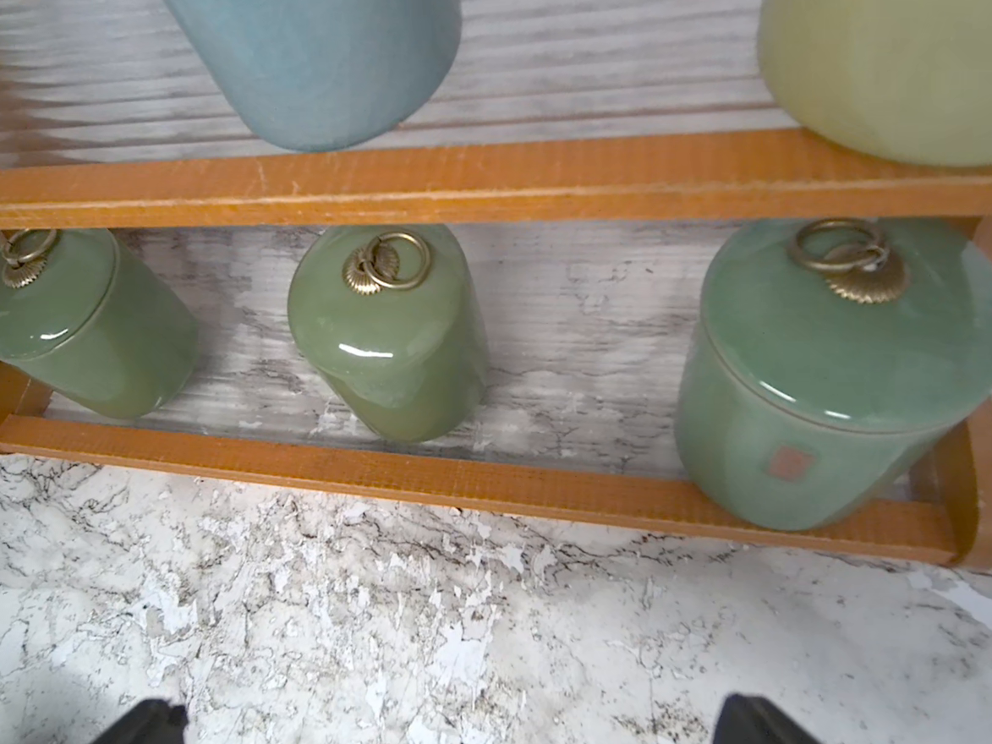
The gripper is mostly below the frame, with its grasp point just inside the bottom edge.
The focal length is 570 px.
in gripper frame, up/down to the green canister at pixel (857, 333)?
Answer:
up: 3.6 cm
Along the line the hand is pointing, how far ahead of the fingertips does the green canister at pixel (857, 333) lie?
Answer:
8.7 cm
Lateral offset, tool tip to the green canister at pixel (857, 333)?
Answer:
right: 11.4 cm
